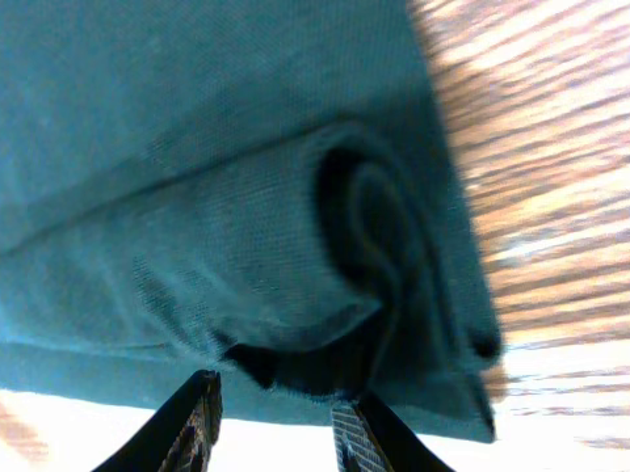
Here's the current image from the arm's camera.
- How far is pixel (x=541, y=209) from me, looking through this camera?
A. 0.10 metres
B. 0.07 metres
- B.
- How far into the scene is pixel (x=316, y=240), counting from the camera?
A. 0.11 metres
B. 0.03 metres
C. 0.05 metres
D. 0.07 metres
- D.
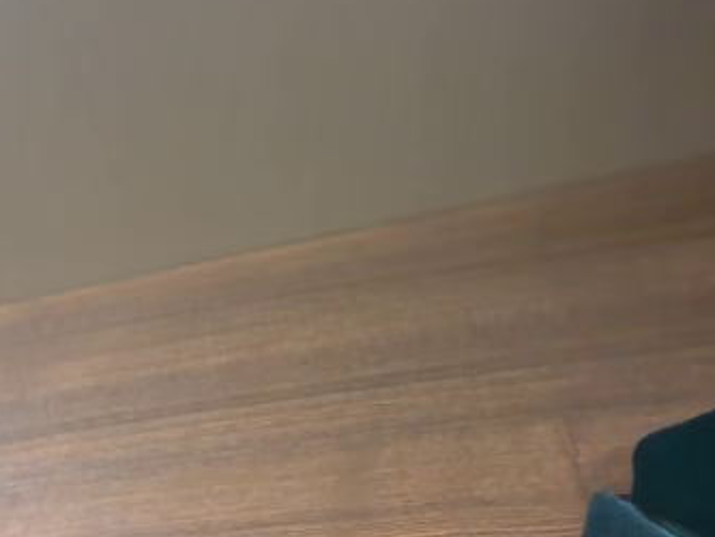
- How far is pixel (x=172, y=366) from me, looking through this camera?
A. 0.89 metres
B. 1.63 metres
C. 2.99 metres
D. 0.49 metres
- D.
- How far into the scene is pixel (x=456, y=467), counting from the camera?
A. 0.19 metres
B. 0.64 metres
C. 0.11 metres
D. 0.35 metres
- D.
